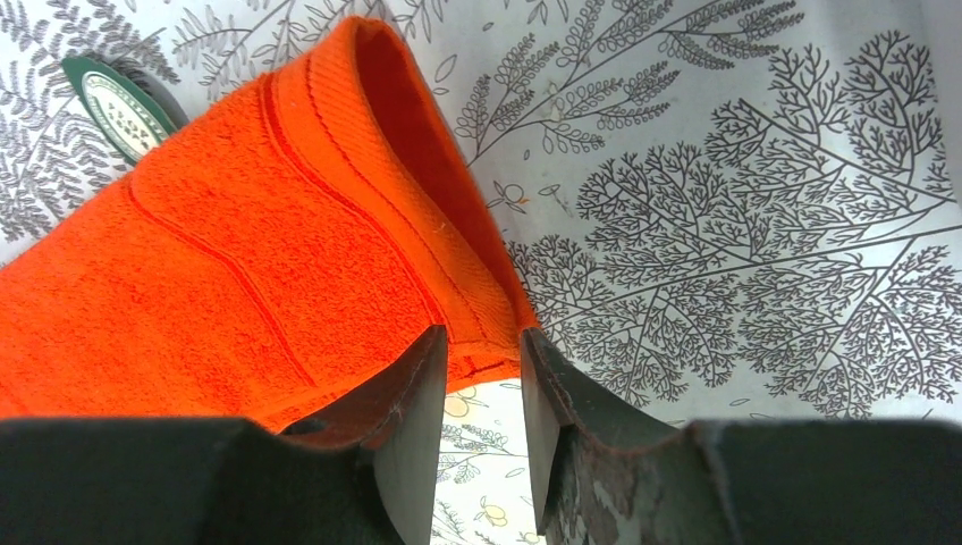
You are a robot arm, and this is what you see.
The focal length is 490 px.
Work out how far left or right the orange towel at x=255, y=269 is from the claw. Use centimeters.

It comes to 8.3cm to the left.

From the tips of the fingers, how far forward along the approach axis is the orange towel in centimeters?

3.4cm ahead.

